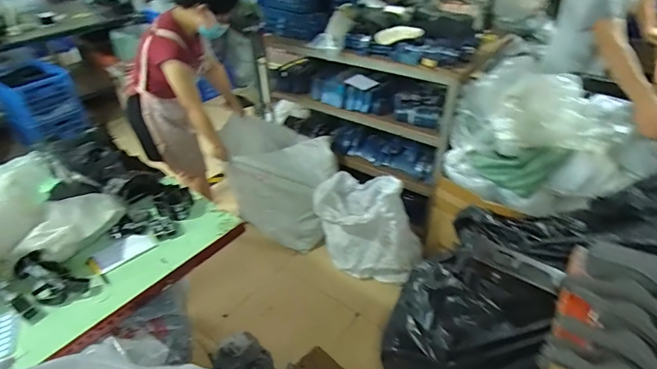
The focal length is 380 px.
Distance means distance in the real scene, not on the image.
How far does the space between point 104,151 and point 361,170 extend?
1.25 m

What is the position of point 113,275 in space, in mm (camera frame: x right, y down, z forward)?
(-579, 246, 1016)

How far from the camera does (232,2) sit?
5.624 feet

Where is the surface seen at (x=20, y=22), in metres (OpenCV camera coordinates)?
(-1.468, -0.774, 1.795)

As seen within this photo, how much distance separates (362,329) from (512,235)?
2.882ft

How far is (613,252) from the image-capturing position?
0.62 meters

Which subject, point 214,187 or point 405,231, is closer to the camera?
point 405,231

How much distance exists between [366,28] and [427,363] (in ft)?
4.72

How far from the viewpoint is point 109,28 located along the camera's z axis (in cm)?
223.6

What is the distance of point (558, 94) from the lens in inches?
53.67

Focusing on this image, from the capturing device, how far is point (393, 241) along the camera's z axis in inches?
71.50

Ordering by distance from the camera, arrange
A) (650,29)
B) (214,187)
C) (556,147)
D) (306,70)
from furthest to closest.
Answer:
(214,187)
(306,70)
(650,29)
(556,147)

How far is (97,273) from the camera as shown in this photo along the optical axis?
3.316 feet

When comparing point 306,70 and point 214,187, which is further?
point 214,187

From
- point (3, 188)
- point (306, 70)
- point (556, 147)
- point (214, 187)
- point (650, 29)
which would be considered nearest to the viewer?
point (3, 188)

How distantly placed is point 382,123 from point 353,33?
44.5cm

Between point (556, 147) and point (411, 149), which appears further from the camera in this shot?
point (411, 149)

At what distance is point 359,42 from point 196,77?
727 millimetres

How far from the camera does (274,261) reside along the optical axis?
6.548ft

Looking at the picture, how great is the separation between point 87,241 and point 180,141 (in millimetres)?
731

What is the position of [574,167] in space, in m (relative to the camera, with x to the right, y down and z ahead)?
(0.923, -0.065, 1.414)

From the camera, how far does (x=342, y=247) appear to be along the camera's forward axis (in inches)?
76.09

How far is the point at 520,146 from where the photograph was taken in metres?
1.37
